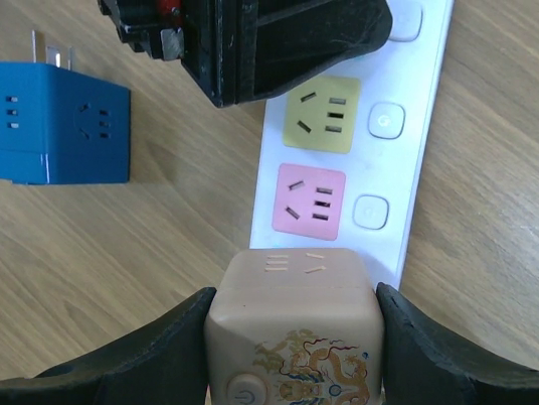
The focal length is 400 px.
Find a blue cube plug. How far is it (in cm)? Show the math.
Pixel: (58, 120)
Endpoints: (58, 68), (58, 183)
Span in pixels = 183 - 68 = 115 px
Physical span ≈ 5.7 cm
Depth = focal length * physical span / span in pixels = 400 * 5.7 / 115 = 19.8 cm
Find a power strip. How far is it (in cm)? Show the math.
Pixel: (344, 137)
Endpoints: (266, 113), (425, 144)
Span in pixels = sqrt((425 - 266)^2 + (144 - 113)^2) = 162 px
Physical span ≈ 7.5 cm
Depth = focal length * physical span / span in pixels = 400 * 7.5 / 162 = 18.5 cm
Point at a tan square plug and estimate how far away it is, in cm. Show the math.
Pixel: (295, 321)
Endpoints: (207, 350), (381, 350)
Span in pixels = 381 - 207 = 174 px
Physical span ≈ 5.2 cm
Depth = focal length * physical span / span in pixels = 400 * 5.2 / 174 = 12.0 cm
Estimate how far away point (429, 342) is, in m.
0.090
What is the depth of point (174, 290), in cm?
25.6
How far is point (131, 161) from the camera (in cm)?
25.0
